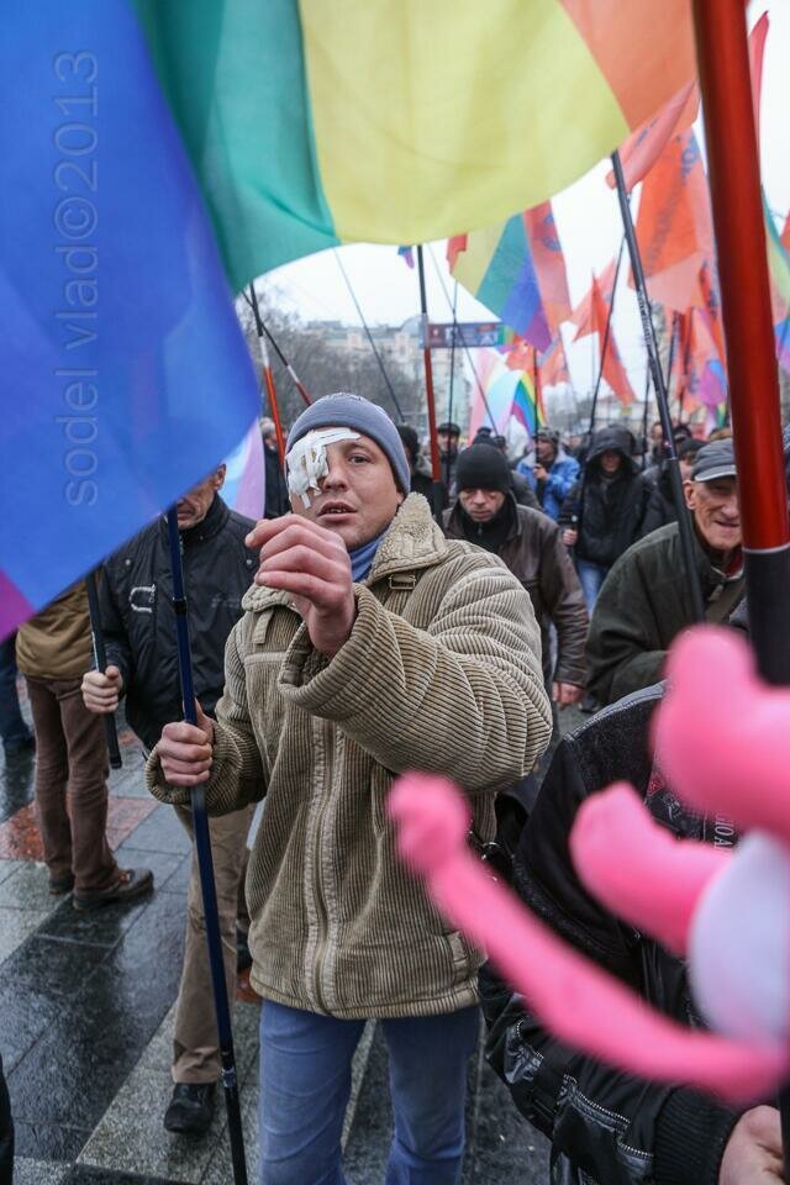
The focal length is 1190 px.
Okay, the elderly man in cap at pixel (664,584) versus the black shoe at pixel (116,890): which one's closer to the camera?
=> elderly man in cap
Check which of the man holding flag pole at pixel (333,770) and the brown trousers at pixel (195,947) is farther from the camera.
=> brown trousers
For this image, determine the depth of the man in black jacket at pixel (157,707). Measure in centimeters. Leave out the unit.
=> 307
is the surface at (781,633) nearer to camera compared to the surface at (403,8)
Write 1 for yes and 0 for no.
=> 1
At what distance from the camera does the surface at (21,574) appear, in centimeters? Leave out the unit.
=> 162
